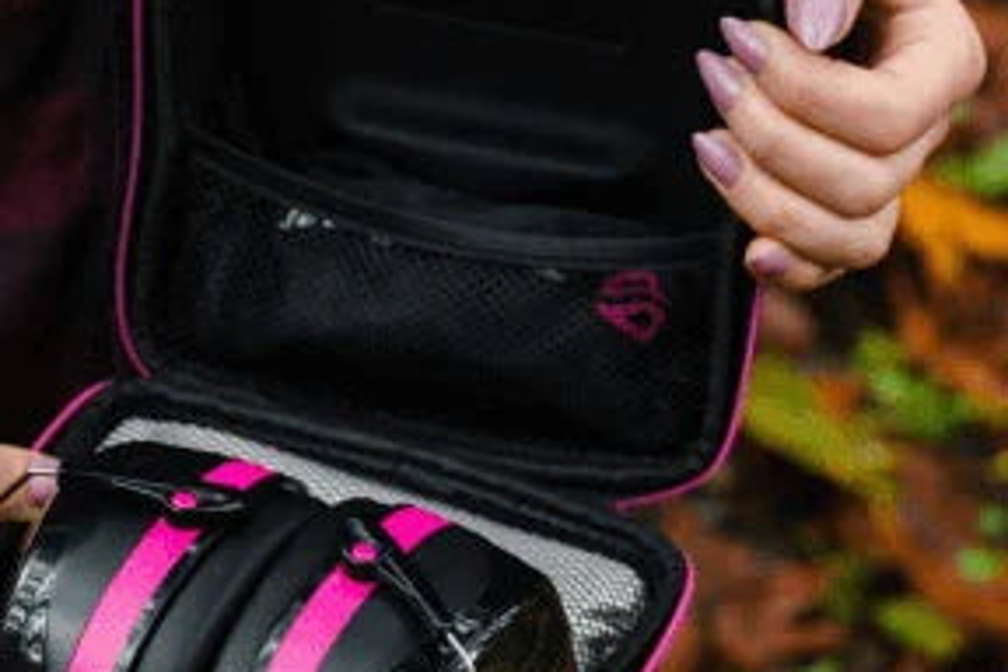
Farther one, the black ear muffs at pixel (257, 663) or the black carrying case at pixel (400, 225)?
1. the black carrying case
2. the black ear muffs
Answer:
1
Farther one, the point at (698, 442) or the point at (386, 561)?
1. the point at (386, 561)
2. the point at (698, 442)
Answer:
2
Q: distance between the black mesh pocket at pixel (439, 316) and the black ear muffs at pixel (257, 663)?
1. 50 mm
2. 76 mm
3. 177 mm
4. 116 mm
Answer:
3
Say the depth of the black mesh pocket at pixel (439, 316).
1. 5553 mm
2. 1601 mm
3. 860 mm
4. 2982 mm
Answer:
3
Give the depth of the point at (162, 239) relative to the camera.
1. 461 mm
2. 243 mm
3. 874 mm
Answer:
3
